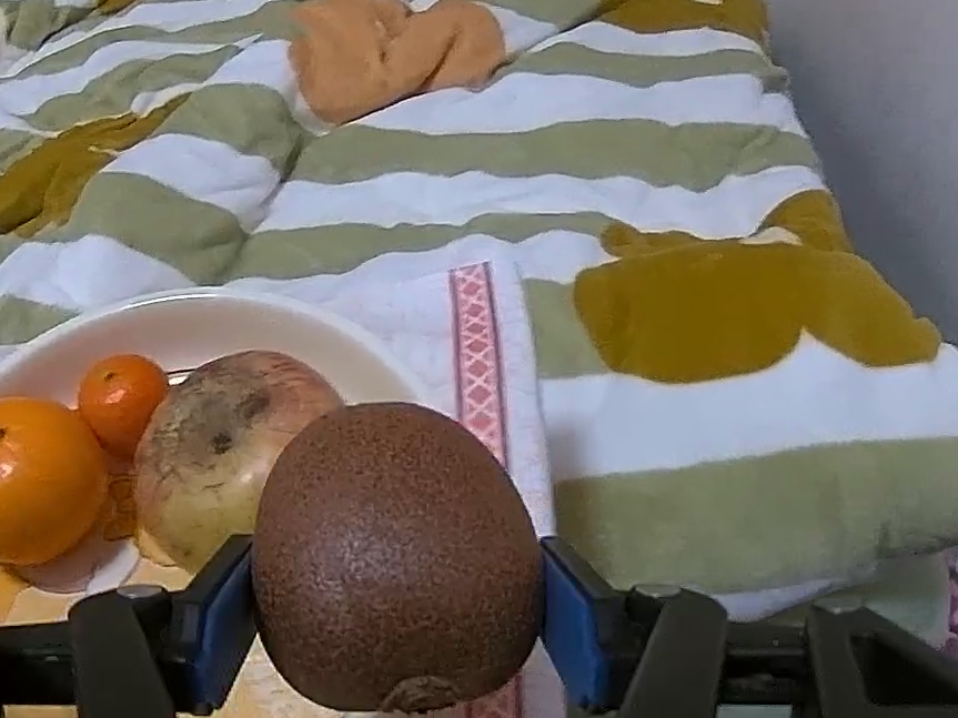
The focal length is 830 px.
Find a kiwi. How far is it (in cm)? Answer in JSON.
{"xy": [395, 553], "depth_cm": 11.9}
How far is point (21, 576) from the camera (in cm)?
27.0
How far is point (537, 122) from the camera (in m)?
0.73
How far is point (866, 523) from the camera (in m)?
0.39
